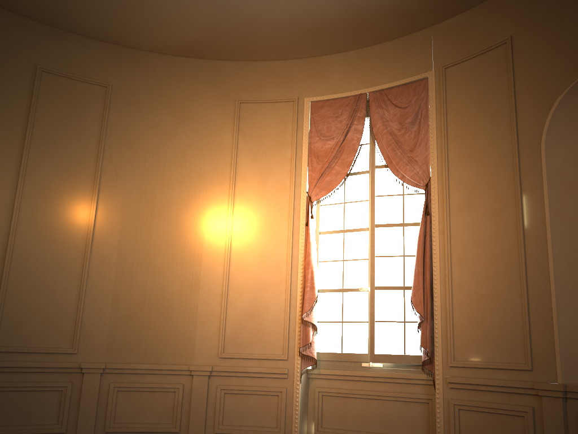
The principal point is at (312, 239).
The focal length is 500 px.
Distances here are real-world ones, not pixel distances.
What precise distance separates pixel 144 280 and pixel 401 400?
278 centimetres

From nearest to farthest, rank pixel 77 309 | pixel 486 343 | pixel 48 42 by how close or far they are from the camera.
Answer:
pixel 486 343
pixel 77 309
pixel 48 42

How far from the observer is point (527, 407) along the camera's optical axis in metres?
3.70

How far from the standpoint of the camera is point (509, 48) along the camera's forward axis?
14.2 ft

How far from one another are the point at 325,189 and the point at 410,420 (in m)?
2.38

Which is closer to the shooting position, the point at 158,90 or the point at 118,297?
the point at 118,297

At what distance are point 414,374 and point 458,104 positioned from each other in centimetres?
252

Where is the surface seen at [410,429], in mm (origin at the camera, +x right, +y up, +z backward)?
(895, -1715, -4547)

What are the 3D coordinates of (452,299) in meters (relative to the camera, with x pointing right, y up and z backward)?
(1.22, -0.51, -4.32)

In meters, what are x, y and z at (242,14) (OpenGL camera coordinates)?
(-0.68, 2.21, -4.92)

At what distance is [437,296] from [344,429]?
1589 mm

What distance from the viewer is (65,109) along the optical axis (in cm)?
512

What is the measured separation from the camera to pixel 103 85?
209 inches

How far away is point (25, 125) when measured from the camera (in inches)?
193

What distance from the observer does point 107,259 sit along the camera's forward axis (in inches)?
197

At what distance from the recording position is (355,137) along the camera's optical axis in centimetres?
519

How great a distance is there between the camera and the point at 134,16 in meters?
4.99

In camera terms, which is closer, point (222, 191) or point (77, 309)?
point (77, 309)

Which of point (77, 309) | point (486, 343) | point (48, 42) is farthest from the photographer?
point (48, 42)

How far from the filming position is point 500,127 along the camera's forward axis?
429cm

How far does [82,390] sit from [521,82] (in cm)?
478

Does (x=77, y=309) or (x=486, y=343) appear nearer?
(x=486, y=343)

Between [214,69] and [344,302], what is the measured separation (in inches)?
118
